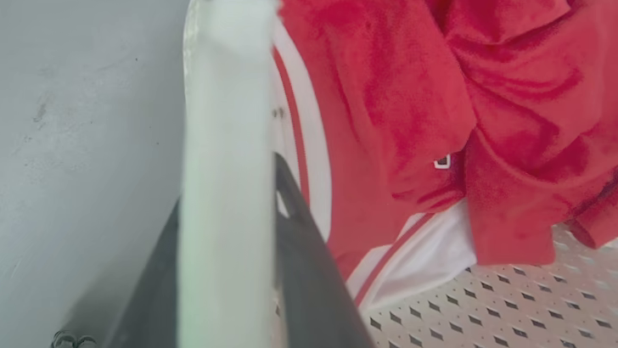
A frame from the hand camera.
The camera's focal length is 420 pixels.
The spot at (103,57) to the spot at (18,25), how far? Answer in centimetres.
About 9.0 centimetres.
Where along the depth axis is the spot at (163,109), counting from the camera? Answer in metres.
0.441 metres or so.
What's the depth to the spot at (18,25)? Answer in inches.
It's about 14.8 inches away.
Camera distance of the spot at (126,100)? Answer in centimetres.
Maybe 42.7 centimetres.
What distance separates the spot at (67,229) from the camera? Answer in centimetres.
42.8 centimetres or so.
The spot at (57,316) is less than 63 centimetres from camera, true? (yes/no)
yes
